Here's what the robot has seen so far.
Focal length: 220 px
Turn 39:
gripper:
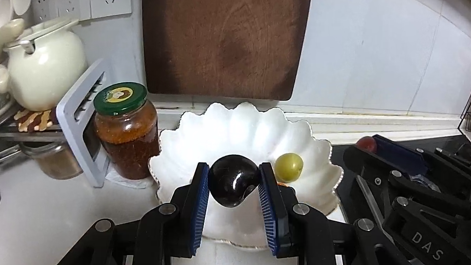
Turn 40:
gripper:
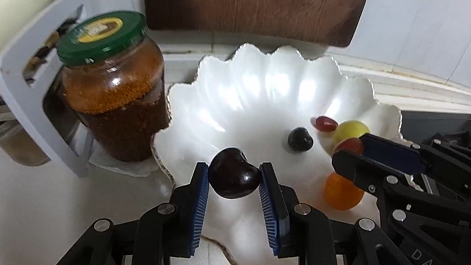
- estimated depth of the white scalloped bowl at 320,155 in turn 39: 34 centimetres.
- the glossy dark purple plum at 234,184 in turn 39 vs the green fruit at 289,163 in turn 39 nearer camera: The glossy dark purple plum.
